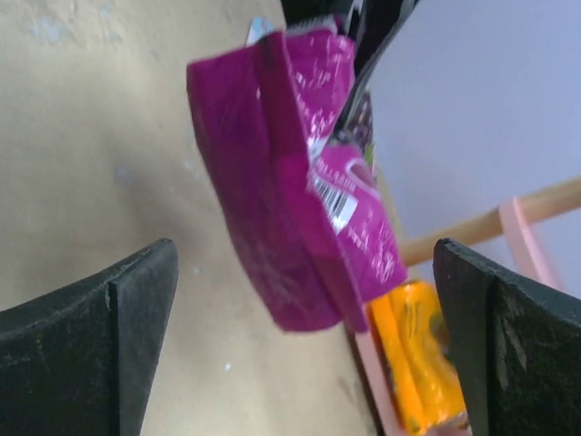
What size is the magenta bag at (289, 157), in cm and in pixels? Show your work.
True size ≈ 12.6 cm
Endpoints: (262, 39), (330, 327)
Size in the image = √((330 - 262)² + (327 - 39)²) = 296 px
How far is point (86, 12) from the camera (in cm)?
32.7
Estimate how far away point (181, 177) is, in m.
0.342
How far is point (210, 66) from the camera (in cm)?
16.8
